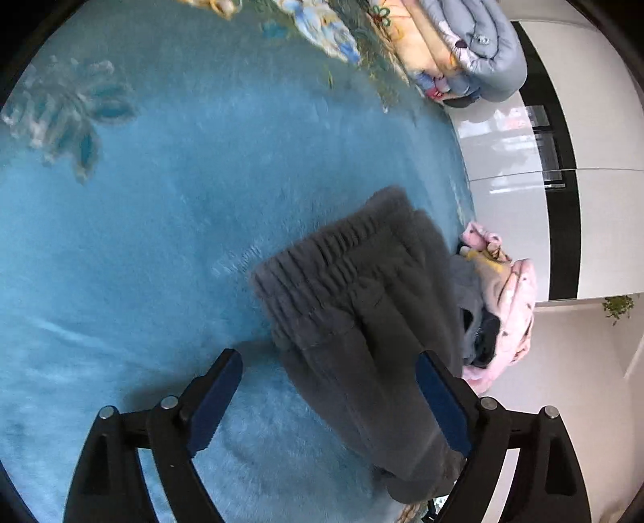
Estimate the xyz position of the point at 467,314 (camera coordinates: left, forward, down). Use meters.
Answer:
(-0.230, 0.348, 0.056)

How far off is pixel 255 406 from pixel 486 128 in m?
1.712

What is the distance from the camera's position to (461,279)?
0.368 m

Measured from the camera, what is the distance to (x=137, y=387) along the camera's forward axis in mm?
75

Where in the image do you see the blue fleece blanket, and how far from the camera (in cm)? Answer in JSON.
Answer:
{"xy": [161, 201], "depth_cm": 8.9}

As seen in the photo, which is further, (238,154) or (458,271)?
(458,271)

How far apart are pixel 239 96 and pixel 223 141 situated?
0.040 metres

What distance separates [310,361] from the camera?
5.43 inches

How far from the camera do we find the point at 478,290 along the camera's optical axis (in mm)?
360

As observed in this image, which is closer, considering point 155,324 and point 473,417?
point 473,417

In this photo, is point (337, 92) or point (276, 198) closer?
point (276, 198)

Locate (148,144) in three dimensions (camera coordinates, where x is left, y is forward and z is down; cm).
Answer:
(8.2, 8.0, -6.4)

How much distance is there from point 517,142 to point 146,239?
5.731ft

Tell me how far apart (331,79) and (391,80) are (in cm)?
27.6

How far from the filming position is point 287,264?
0.135 metres

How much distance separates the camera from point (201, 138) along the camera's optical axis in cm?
10.3

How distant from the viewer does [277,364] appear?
138 mm

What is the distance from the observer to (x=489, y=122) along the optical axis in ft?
3.351
